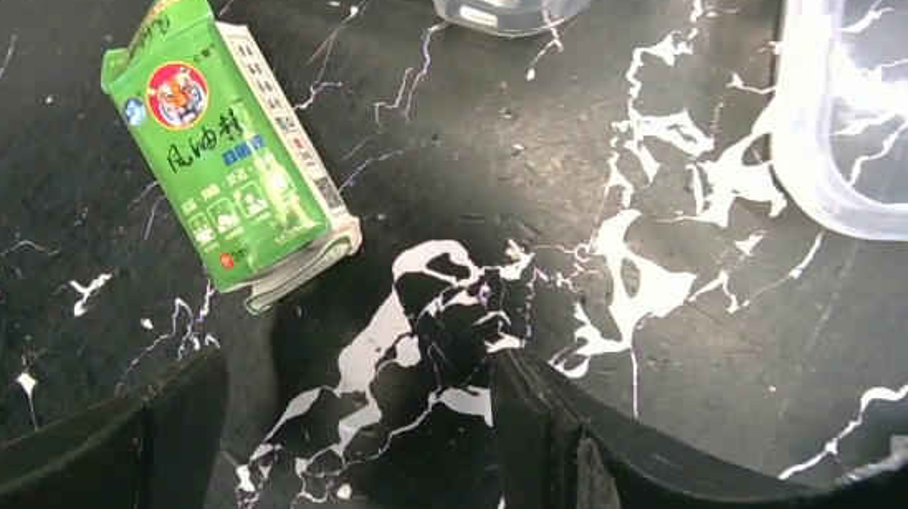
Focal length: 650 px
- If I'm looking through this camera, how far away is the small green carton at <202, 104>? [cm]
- about 14.7 cm
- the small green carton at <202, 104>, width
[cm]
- about 3.6 cm
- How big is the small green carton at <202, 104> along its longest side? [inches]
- about 2.8 in
